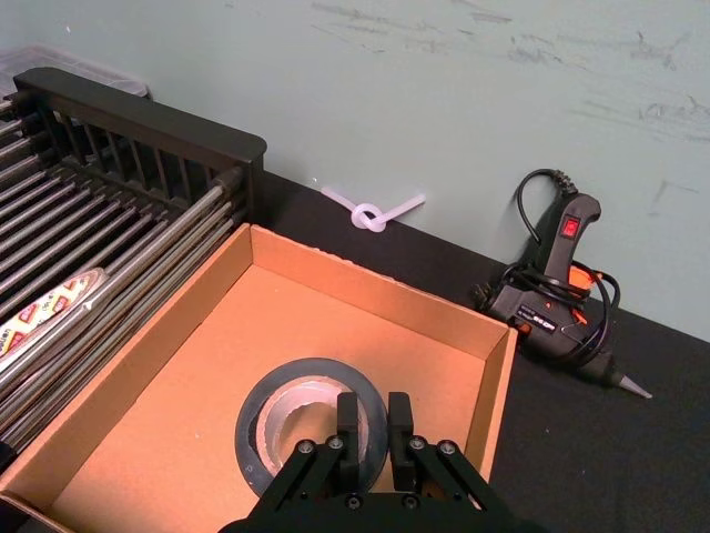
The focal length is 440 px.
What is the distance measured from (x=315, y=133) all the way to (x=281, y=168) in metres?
0.062

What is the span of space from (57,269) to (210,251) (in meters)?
0.111

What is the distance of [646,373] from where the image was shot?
31.3cm

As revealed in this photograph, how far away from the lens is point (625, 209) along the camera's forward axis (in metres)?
0.302

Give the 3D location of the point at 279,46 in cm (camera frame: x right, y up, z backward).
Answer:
(-6.2, 17.9, -34.2)

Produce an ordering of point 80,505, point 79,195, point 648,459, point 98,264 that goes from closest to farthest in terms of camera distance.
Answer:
point 80,505 → point 648,459 → point 98,264 → point 79,195

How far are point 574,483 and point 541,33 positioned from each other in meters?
0.266

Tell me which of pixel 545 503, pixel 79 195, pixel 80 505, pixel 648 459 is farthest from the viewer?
pixel 79 195

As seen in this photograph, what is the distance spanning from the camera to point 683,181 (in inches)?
10.82

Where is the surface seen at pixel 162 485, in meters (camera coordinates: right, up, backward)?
(-0.103, -0.112, -0.228)

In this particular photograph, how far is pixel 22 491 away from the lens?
196mm

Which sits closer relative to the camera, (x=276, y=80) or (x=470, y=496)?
(x=470, y=496)

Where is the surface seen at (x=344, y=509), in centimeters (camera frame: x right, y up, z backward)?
(-0.4, -6.4, -11.7)

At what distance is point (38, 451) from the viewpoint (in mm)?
197

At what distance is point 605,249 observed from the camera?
0.327 m

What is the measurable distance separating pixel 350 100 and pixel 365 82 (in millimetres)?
21

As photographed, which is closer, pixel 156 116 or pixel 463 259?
pixel 156 116

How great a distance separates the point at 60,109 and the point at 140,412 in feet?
0.812

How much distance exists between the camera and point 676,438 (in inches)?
11.02

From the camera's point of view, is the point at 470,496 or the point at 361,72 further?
the point at 361,72

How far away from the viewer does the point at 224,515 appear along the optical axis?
0.727 feet

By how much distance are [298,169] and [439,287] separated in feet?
0.579

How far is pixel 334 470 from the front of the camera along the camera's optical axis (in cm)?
14.8
